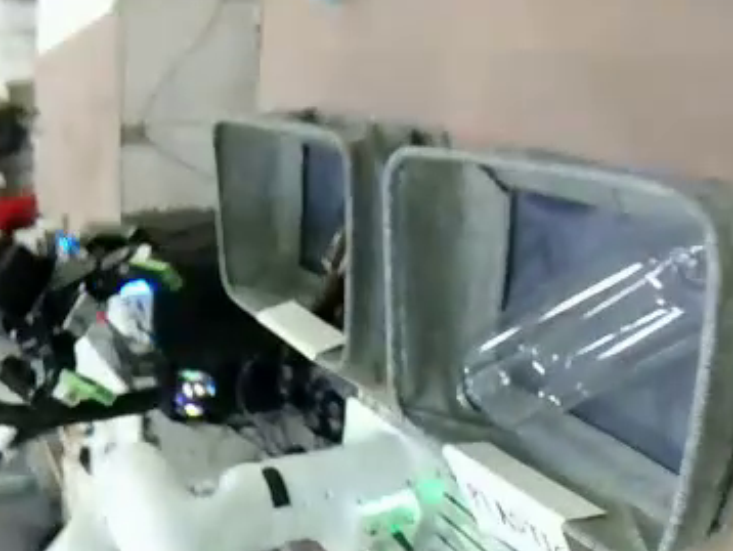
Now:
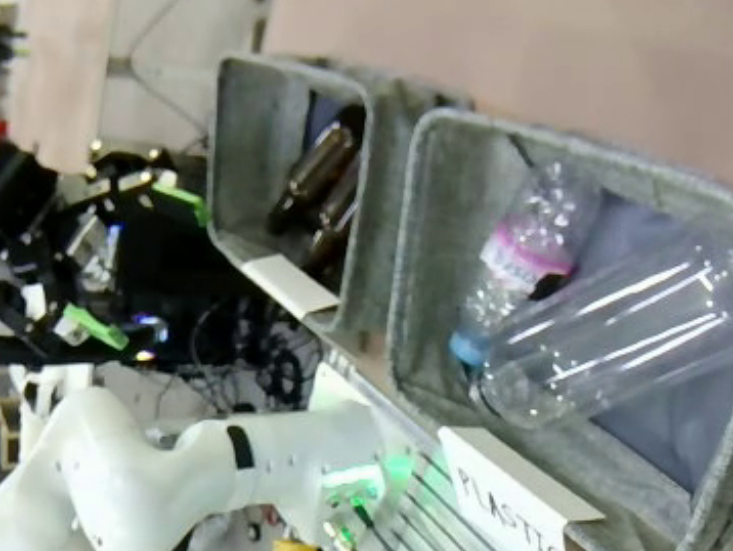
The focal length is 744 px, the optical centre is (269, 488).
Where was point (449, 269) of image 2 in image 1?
[439, 296]
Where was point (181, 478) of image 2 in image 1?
[220, 521]
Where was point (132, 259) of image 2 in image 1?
[167, 320]
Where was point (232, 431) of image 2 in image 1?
[267, 472]
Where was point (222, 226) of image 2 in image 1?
[236, 281]
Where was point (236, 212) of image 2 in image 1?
[248, 266]
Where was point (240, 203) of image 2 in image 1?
[251, 258]
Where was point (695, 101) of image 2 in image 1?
[643, 102]
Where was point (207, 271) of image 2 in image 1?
[245, 322]
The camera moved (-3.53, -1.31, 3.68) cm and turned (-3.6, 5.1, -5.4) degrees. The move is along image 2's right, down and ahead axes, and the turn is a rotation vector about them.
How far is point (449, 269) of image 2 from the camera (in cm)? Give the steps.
Match in image 1: (439, 296)
Lens distortion: too large to triangulate
Estimated depth ≈ 54.7 cm
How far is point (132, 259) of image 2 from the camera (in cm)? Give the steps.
Match in image 1: (167, 320)
Lens distortion: too large to triangulate
Estimated depth ≈ 233.1 cm
